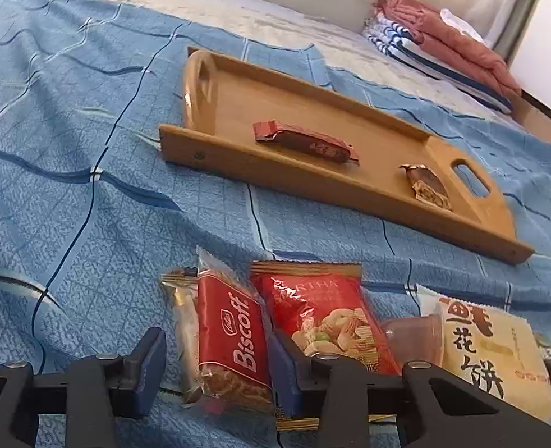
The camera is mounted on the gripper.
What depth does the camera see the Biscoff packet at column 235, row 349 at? 6.0 inches
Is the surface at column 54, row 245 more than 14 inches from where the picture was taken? No
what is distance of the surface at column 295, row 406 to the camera 3.7 inches
